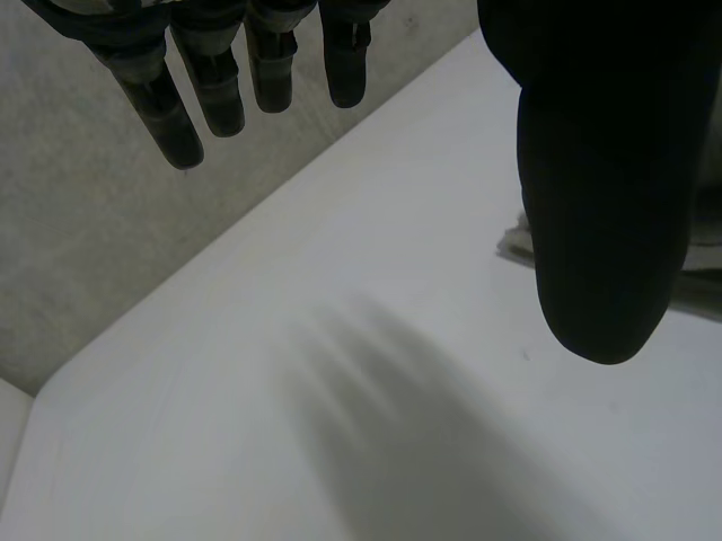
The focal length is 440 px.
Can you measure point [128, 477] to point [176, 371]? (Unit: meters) Approx. 0.114 m
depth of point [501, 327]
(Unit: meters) Approx. 0.312 m
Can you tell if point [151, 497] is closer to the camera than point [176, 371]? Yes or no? Yes
